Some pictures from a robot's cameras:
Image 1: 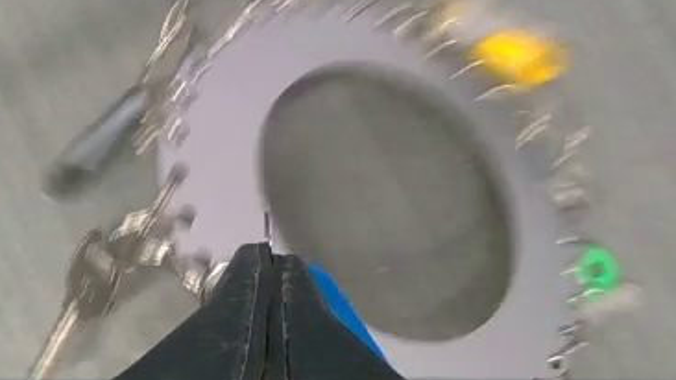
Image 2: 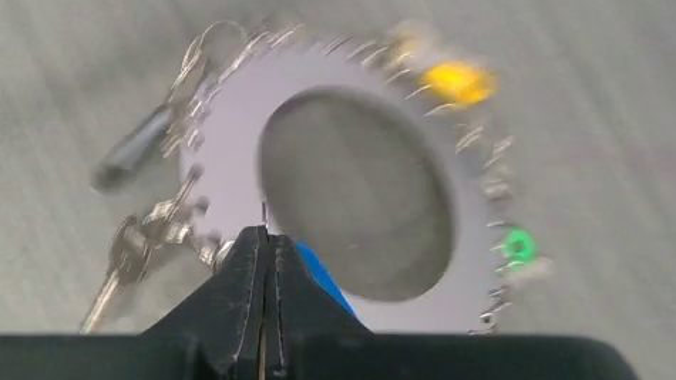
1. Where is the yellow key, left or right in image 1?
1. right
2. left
1. right
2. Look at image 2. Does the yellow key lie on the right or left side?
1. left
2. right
2. right
